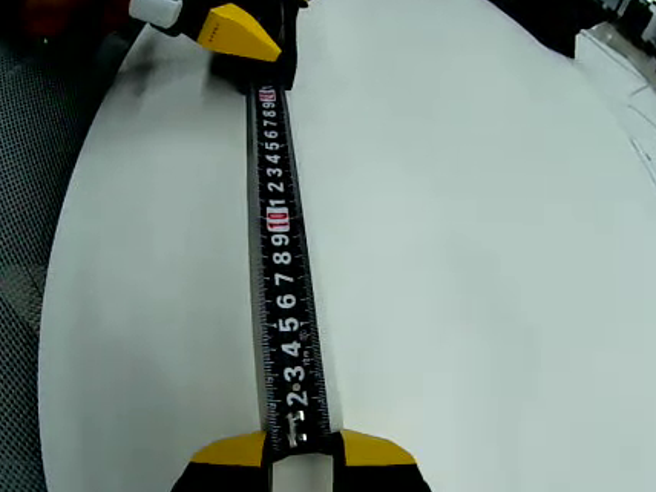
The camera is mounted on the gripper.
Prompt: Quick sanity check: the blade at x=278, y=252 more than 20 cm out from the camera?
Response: No

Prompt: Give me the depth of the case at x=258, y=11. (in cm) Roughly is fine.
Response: Approx. 17 cm

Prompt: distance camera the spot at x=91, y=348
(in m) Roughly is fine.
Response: Approx. 0.12 m

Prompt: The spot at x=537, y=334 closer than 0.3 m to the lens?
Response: Yes

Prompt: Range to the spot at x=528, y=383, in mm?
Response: Approx. 132 mm

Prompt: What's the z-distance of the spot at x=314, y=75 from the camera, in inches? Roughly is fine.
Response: Approx. 8 in

